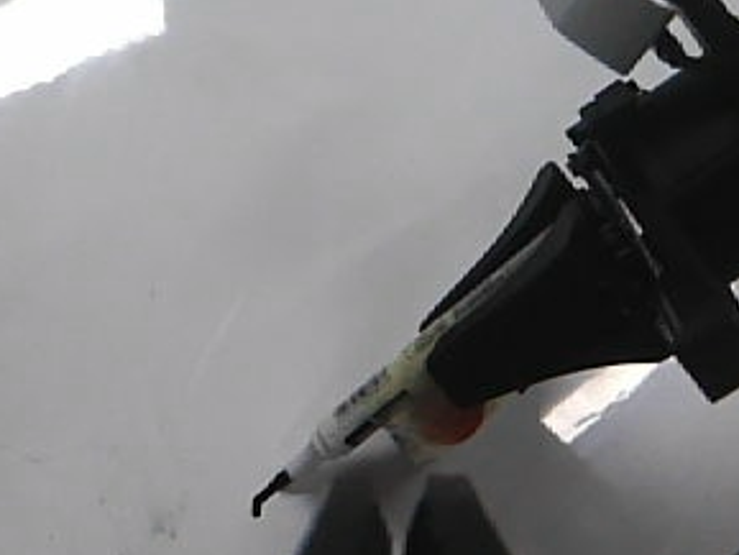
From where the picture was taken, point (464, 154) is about 49.4 centimeters away.
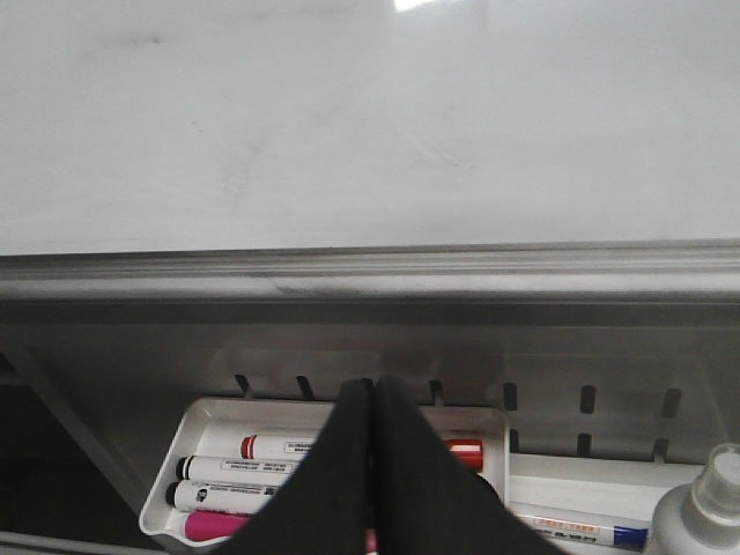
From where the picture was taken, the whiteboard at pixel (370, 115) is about 22.1 centimeters away.
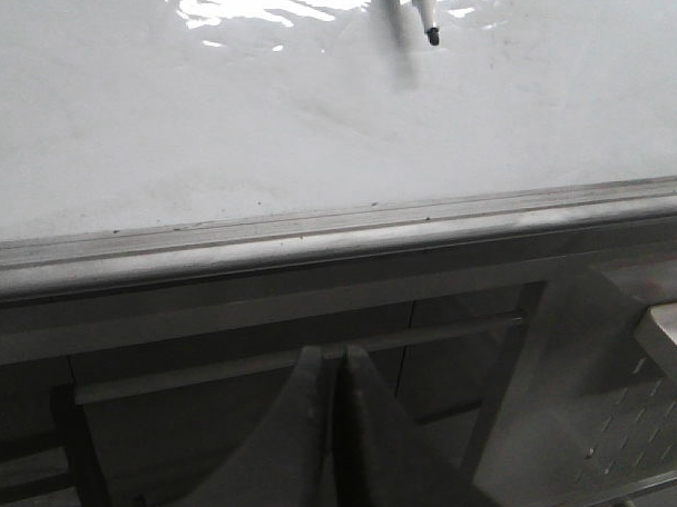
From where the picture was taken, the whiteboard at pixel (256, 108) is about 22.6 centimeters away.
